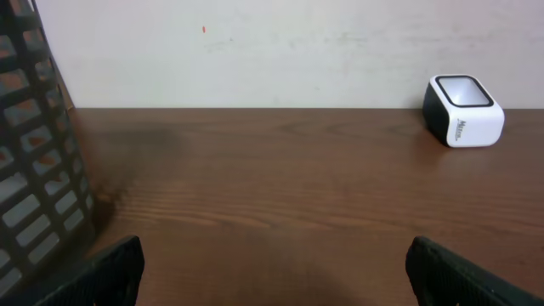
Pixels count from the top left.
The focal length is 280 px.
Which is nearer to the camera, would you say: the spot at <221, 175> or the spot at <356, 79>? the spot at <221, 175>
Tell me the distance between the spot at <240, 75> and the spot at <490, 42>. about 47.6 centimeters
Say the depth of the spot at <528, 219>. about 31.6 centimeters
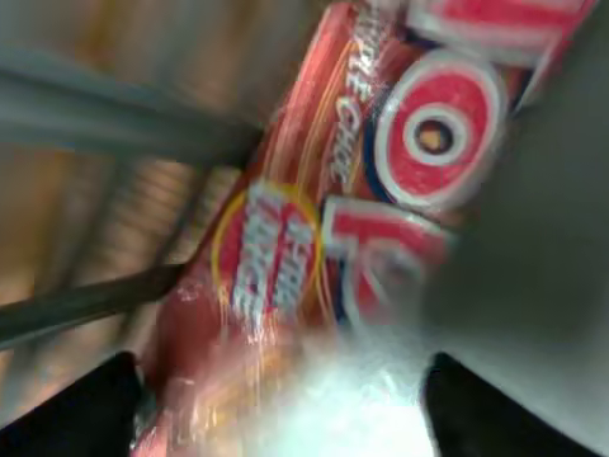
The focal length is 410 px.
Tell me the distance between the spot at <234, 278> and the spot at <464, 235>. about 5.6 centimeters
Say the depth of the spot at <464, 235>. about 10.1 centimeters
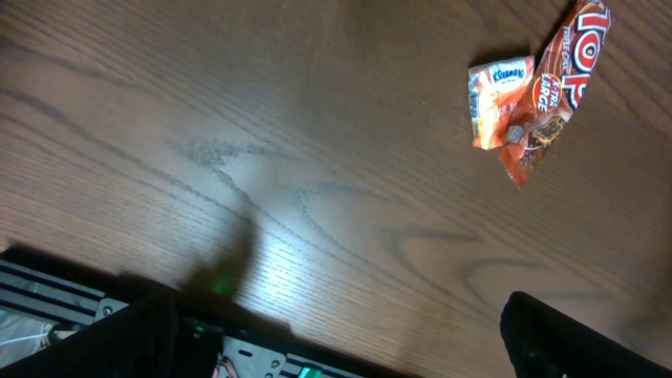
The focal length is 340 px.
Tell me the distance between the spot at <396, 322> and the spot at <456, 95>. about 26.7 centimeters
Say the depth of the spot at <338, 81>. about 31.2 centimeters
